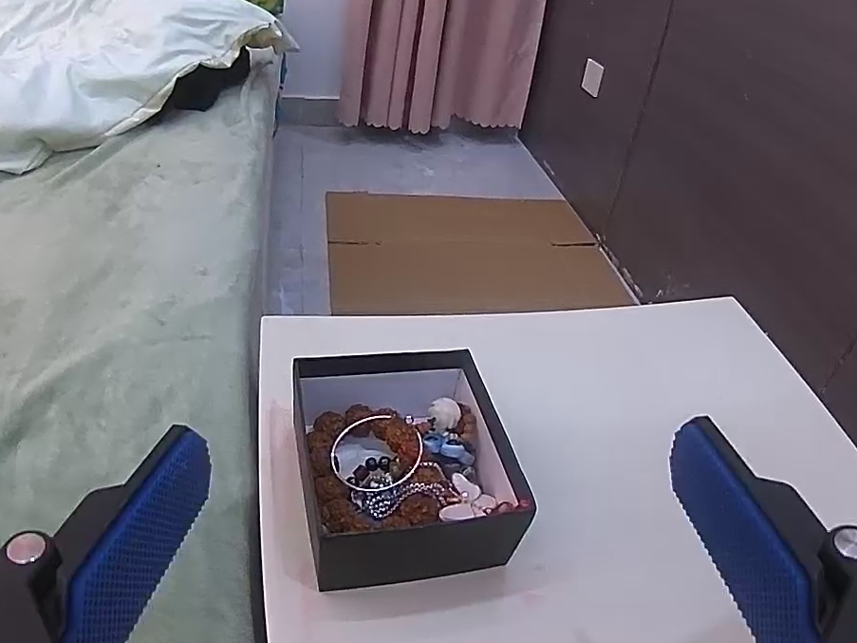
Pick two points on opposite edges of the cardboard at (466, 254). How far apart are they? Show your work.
True span: about 69.4 cm
Opposite edges: (328, 254), (602, 254)
Apparent span = 602 - 328 = 274 px
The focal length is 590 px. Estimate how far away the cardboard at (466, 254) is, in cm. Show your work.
Depth = focal length * true span / apparent span = 590 * 69.4 / 274 = 149.4 cm
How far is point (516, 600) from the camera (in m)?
0.275
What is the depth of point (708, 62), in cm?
106.1
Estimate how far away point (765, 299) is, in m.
0.928
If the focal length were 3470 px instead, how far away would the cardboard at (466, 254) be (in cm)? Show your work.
Depth = focal length * true span / apparent span = 3470 * 69.4 / 274 = 878.9 cm
